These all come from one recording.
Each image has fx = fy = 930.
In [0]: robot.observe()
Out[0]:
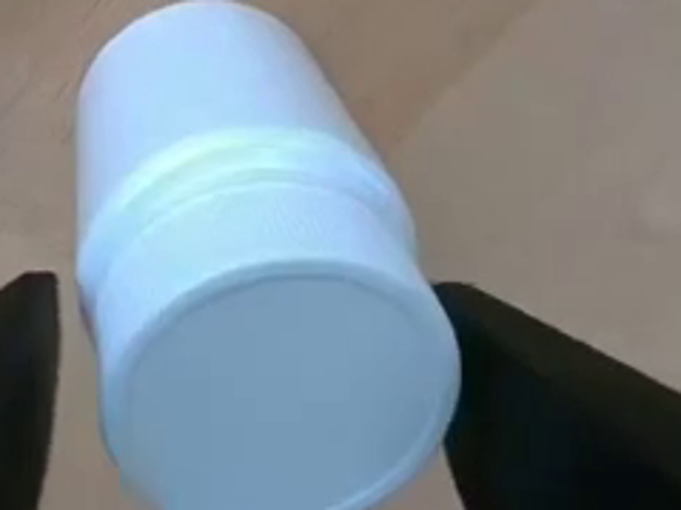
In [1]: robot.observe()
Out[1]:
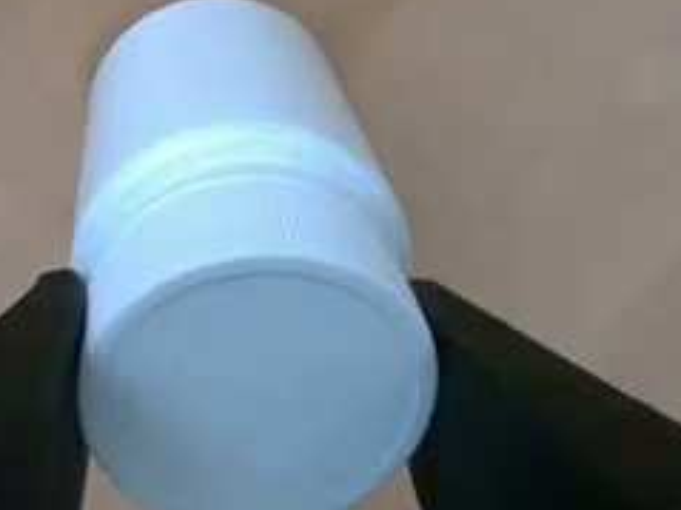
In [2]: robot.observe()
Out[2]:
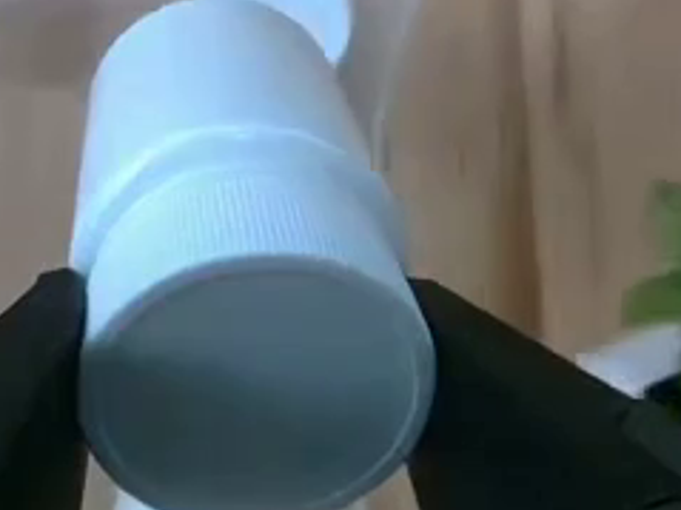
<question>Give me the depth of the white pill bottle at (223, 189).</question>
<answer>0.090 m</answer>
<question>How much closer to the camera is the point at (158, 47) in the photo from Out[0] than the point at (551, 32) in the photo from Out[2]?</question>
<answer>0.169 m</answer>
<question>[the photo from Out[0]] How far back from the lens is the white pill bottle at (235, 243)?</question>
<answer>0.084 m</answer>
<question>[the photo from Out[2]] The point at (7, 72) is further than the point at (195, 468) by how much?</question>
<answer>0.179 m</answer>
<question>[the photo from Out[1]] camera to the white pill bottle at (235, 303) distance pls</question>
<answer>0.084 m</answer>
